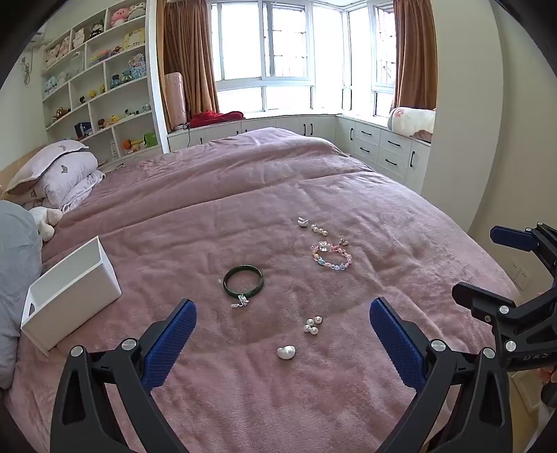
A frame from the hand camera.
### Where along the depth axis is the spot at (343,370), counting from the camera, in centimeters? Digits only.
23.6

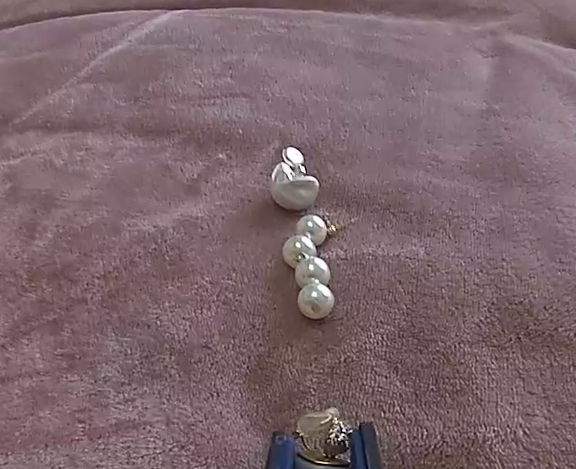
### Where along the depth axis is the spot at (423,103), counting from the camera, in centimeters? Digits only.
26.8

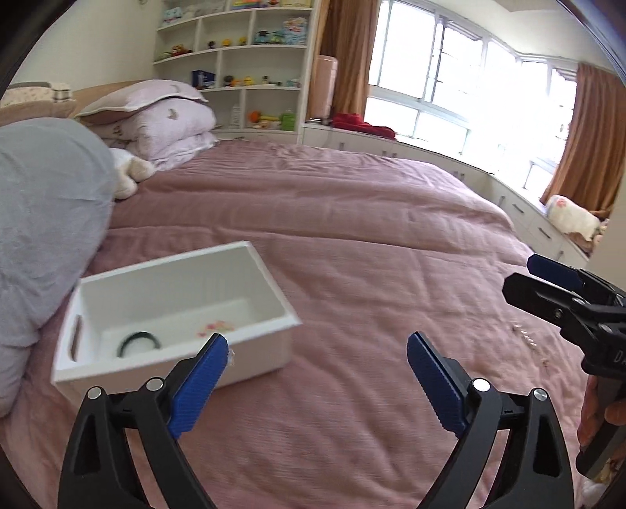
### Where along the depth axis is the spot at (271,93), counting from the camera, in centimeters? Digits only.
120.4

